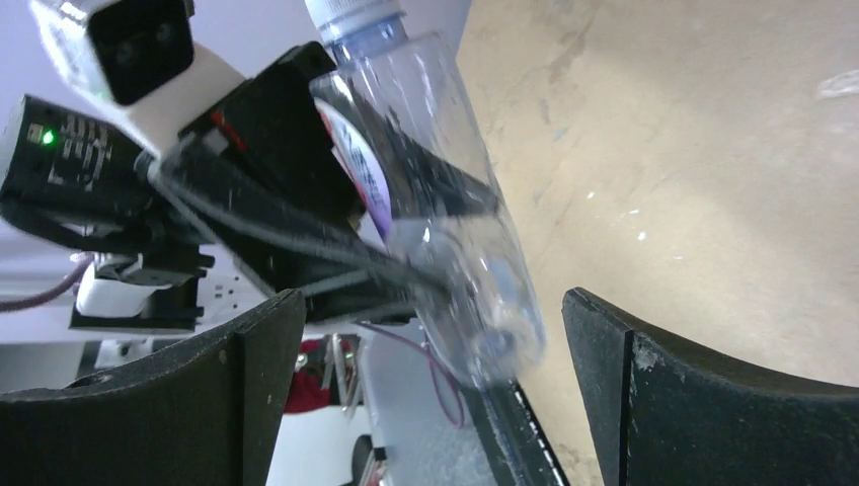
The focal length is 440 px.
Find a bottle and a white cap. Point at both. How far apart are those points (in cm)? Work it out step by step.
Bottle: pixel (392, 98), depth ≈ 14.9 cm
White cap: pixel (338, 25), depth ≈ 14.8 cm
Difference in the image plane ≈ 3.1 cm
Depth difference = 14.9 - 14.8 = 0.1 cm
Straight-line distance = √(difference in the image plane² + depth difference²) = √(3.1² + 0.1²) = 3.1 cm
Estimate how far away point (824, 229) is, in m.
0.23
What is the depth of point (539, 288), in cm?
47.0
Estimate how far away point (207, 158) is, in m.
0.17
